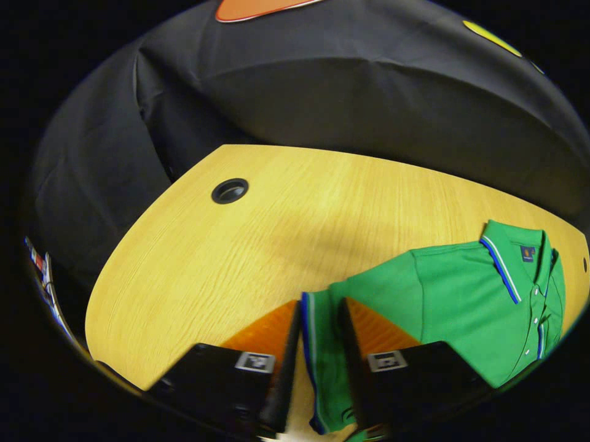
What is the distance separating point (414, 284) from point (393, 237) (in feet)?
0.176

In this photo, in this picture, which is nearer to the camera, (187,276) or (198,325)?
(198,325)

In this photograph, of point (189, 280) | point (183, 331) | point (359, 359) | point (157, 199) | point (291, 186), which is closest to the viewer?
point (359, 359)

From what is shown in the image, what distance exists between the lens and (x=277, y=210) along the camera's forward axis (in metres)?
0.208

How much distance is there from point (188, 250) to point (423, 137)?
1.096 ft

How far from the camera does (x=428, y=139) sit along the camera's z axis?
205 mm

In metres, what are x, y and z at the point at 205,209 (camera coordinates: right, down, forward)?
(-0.112, -0.016, 0.226)

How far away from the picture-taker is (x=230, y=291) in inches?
5.72

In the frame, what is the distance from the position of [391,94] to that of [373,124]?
6.1 cm

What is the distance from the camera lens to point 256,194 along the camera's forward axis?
0.233 m

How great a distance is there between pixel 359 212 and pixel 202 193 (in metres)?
0.208

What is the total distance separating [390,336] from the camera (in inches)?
3.04

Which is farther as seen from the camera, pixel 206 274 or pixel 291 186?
pixel 291 186

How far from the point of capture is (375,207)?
0.194m

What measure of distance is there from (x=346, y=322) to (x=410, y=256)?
90 mm

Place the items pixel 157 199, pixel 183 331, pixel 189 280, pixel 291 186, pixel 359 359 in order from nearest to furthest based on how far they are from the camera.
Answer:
pixel 359 359 < pixel 183 331 < pixel 189 280 < pixel 291 186 < pixel 157 199

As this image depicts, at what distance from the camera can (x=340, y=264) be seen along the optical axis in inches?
5.96

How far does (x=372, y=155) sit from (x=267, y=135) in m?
0.191

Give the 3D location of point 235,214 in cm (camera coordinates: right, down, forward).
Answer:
(-6.7, -0.8, 21.2)

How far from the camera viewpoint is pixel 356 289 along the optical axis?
137 mm

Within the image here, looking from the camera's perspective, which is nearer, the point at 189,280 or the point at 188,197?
the point at 189,280

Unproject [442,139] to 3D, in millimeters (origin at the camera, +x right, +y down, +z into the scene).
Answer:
(199, -132, 193)

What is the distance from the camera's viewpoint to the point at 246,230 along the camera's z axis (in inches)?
7.60
